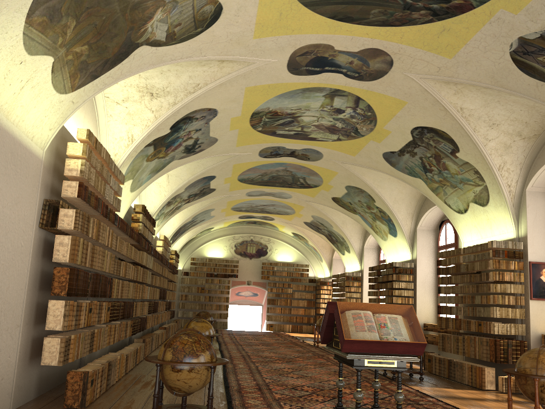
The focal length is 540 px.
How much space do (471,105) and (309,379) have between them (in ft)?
26.2

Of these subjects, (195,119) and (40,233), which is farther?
(195,119)

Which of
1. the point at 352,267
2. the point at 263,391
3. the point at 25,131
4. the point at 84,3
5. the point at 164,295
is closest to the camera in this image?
the point at 84,3

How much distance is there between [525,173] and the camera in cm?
1448

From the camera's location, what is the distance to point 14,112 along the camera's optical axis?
751 cm

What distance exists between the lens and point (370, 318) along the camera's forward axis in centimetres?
824

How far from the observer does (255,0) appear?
9.60 meters

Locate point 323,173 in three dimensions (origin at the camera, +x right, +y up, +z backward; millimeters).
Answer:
(2099, 1292, -22270)

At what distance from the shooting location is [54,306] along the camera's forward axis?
9000mm

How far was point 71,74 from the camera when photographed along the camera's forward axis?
8449mm

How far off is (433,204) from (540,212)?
6311 mm

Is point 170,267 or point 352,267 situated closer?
point 170,267

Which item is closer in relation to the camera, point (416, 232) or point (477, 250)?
point (477, 250)

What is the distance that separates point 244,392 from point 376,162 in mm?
10240

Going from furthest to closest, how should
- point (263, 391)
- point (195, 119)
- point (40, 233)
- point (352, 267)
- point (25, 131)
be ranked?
point (352, 267) → point (195, 119) → point (263, 391) → point (40, 233) → point (25, 131)

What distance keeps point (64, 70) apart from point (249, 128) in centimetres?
915

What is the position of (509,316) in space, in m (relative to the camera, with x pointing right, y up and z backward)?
(6.11, -2.89, -13.82)

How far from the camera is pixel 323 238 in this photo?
34063mm

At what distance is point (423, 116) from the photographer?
1431 cm

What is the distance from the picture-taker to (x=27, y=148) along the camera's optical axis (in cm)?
820

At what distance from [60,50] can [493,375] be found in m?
12.3

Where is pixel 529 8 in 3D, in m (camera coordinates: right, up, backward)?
(4.40, 3.35, -9.23)

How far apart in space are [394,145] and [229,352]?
31.6 ft
